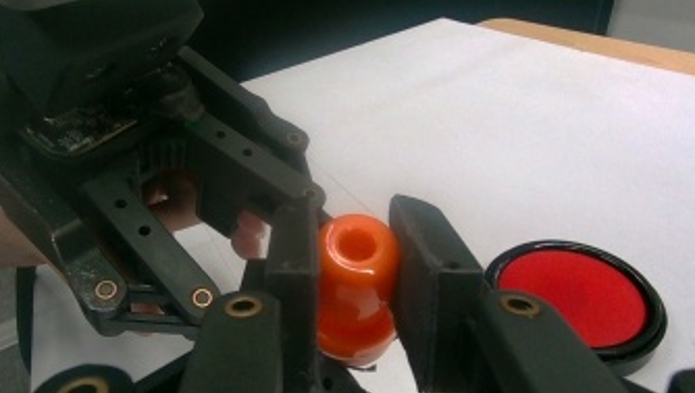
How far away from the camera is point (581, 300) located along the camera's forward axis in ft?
0.647

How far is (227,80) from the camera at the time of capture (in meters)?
0.148

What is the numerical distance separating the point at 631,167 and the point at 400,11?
1.768 feet

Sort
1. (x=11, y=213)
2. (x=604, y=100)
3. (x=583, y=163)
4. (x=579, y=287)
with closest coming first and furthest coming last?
1. (x=11, y=213)
2. (x=579, y=287)
3. (x=583, y=163)
4. (x=604, y=100)

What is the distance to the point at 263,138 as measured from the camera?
148mm

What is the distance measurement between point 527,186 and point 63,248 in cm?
25.8

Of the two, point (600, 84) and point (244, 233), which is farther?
point (600, 84)

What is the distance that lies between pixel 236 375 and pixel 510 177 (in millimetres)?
274

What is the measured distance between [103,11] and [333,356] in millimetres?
88

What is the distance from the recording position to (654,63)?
45.2cm

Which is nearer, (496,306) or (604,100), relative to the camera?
(496,306)

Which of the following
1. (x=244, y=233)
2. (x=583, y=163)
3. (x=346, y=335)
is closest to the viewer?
(x=346, y=335)

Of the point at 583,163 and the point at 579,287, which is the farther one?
the point at 583,163

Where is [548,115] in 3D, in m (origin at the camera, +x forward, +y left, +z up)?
(0.357, -0.152, 0.062)

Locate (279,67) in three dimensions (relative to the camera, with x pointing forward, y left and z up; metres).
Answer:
(0.574, 0.087, 0.164)

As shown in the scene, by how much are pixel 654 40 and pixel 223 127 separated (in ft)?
5.830

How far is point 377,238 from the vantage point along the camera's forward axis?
8.5cm

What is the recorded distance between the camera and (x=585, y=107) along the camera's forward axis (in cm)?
36.2

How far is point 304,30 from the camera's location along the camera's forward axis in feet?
1.974

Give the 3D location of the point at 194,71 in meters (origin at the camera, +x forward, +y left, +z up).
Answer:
(0.144, 0.049, 0.040)

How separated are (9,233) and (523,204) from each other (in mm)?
252

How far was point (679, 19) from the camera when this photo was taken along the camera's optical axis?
4.761 feet

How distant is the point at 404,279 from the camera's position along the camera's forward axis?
0.084 meters
